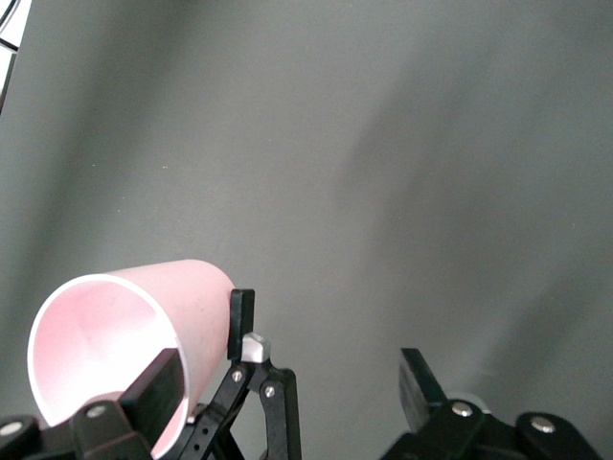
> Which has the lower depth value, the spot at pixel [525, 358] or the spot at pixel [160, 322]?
The spot at pixel [160, 322].
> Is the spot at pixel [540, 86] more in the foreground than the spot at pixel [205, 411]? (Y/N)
N.
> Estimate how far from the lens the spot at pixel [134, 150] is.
21 inches.
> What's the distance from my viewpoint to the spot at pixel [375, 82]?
19 inches.
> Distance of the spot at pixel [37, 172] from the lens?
22 inches.
